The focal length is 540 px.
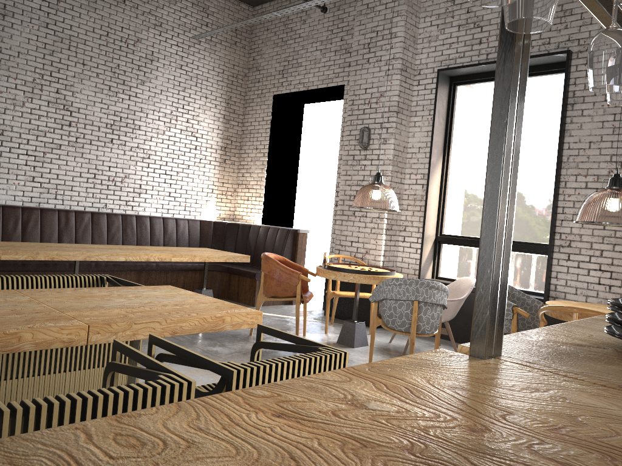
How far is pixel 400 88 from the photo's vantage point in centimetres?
692

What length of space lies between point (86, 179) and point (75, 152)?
402 millimetres

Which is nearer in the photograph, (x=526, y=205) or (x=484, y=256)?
(x=484, y=256)

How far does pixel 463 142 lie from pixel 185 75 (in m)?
4.60

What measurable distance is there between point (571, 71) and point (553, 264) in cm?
207

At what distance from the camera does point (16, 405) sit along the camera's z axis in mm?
1476

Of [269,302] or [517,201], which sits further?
[269,302]

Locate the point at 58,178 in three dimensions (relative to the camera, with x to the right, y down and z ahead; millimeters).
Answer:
(-3482, -598, 7430)

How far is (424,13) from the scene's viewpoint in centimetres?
707

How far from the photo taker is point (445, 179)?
6.99 m

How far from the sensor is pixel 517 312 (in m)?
4.44

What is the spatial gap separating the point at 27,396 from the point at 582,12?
6153mm

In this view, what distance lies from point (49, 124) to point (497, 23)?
233 inches

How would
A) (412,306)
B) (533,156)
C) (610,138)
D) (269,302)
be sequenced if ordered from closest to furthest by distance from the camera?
1. (412,306)
2. (610,138)
3. (533,156)
4. (269,302)

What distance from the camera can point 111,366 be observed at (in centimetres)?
220

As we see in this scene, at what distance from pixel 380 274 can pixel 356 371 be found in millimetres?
4552

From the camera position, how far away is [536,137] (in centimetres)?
625

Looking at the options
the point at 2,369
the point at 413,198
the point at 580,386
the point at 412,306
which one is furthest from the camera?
the point at 413,198

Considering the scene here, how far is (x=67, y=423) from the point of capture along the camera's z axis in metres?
1.54

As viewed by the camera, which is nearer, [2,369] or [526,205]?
[2,369]

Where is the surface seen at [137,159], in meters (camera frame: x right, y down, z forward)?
(-2.65, -0.96, 8.24)

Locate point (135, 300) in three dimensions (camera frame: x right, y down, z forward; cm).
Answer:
(-100, 44, 306)

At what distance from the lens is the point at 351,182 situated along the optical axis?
7.31 m
